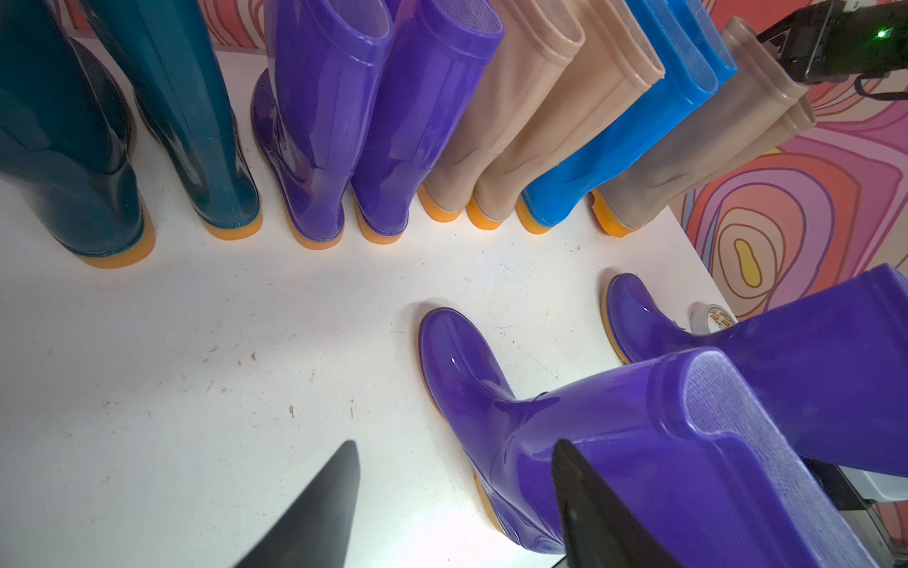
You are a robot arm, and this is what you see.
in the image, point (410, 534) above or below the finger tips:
below
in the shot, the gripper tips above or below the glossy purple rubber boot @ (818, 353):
below
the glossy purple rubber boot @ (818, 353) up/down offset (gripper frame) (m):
down: 0.107
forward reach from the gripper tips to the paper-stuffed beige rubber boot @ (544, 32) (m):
0.221
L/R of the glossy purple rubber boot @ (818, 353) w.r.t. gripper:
right
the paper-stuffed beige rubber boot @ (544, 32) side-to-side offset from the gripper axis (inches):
right: 2.6
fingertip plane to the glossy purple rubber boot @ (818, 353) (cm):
17.5
